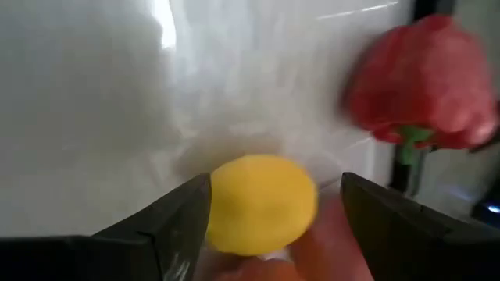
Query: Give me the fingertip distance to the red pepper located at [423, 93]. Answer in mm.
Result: 93
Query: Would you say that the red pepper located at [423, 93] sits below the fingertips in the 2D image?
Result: no
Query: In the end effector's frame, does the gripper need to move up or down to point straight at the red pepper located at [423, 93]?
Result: up
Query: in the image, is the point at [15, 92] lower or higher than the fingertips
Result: higher
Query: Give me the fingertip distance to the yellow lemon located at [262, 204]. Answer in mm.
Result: 17
